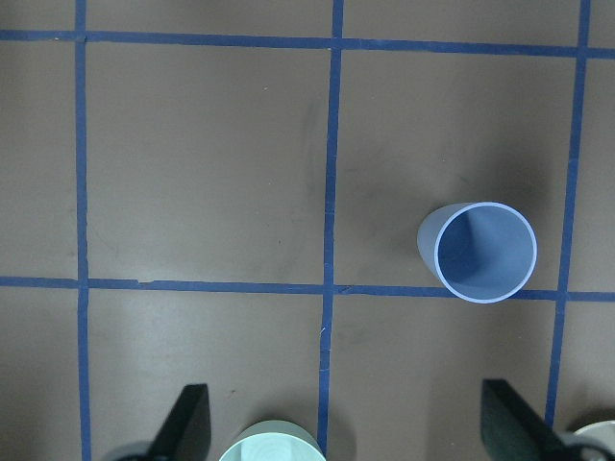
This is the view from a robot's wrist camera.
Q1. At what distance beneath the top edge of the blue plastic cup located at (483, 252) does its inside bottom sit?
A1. approximately 4 inches

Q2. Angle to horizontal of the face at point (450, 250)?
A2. approximately 5°

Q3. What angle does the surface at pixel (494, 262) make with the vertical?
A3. approximately 4°

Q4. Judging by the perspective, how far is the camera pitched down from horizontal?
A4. approximately 83°

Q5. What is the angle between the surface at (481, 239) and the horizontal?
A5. approximately 82°

